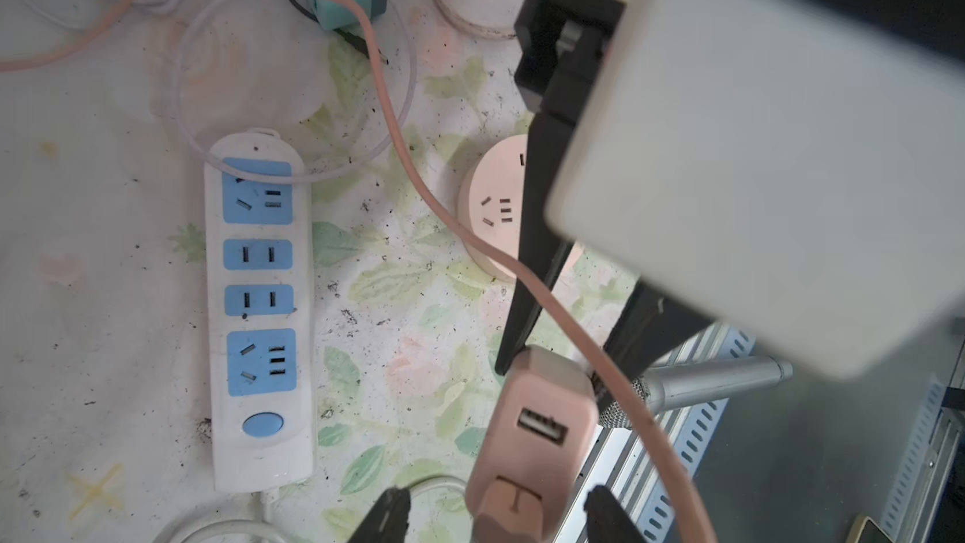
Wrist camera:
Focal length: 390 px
To get to the USB port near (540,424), must the white power strip move right or left in the picture?
right
The white power strip is the goal: which vertical direction on screen gets the USB port there?
up
The white power strip is the target. Does the USB port need to go farther from the camera or closer to it to reach it? Answer with one word.
farther
